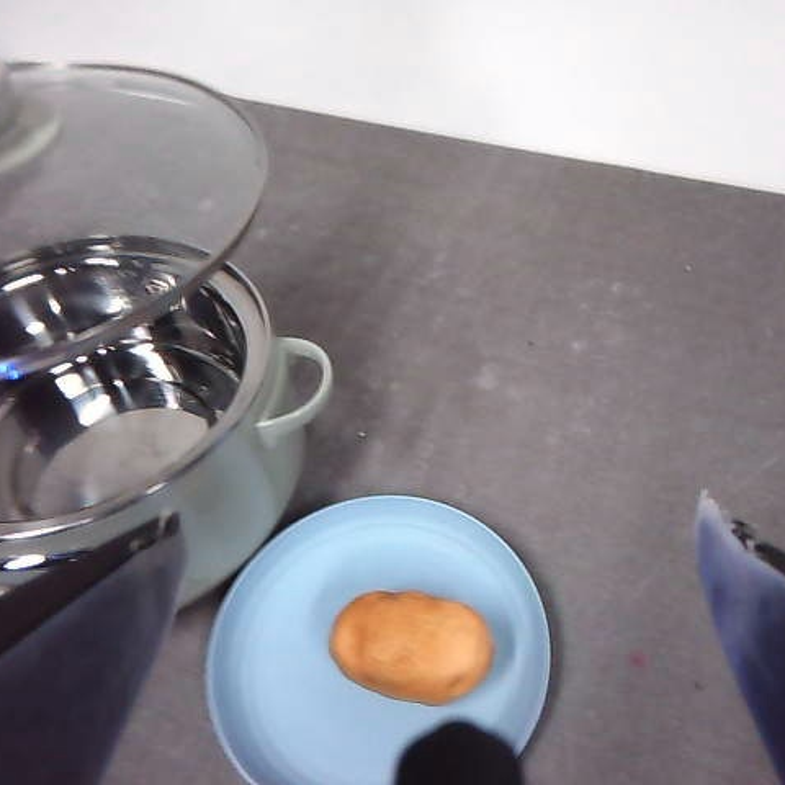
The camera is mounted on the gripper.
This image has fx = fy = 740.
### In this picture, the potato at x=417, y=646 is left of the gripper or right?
left

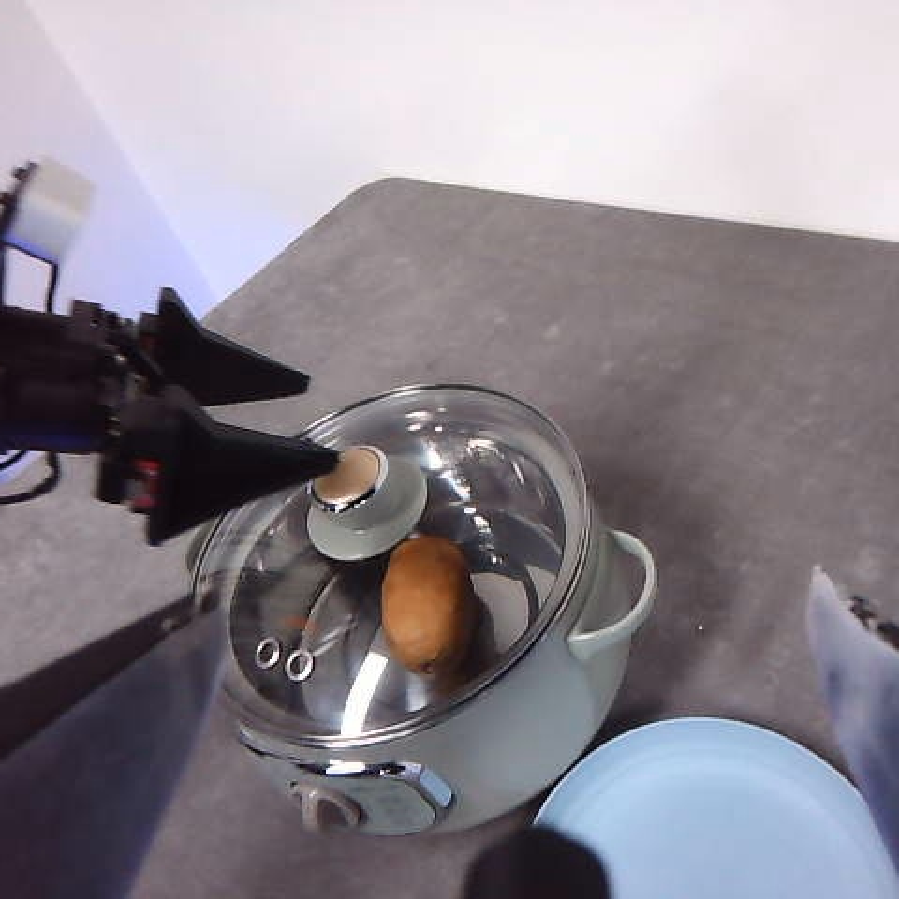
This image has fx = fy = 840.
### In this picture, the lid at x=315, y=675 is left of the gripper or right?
left

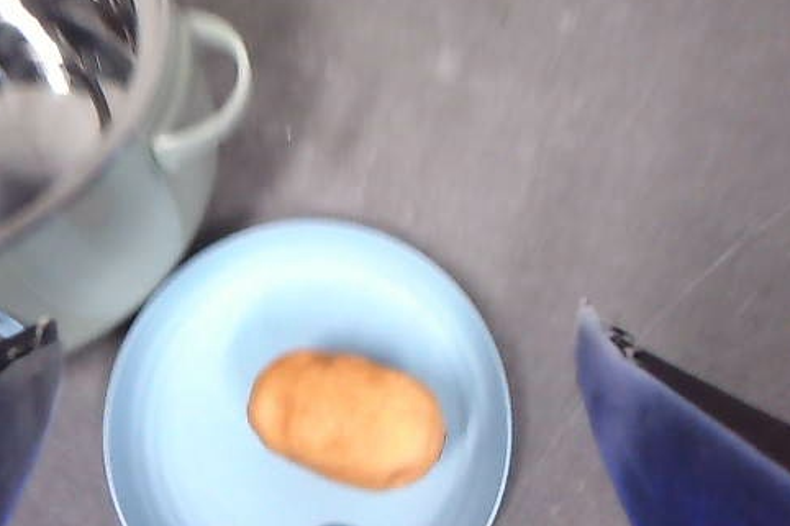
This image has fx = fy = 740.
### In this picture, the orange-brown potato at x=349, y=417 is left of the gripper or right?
right

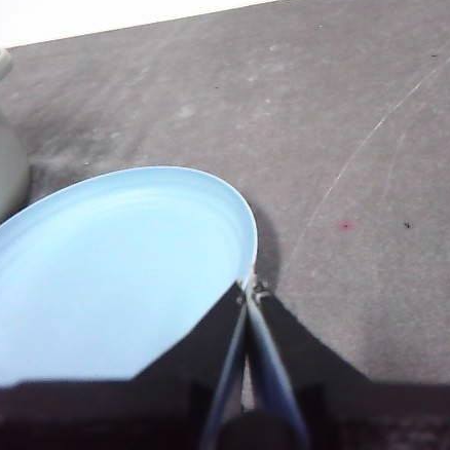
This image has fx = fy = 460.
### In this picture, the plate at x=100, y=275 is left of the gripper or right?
left

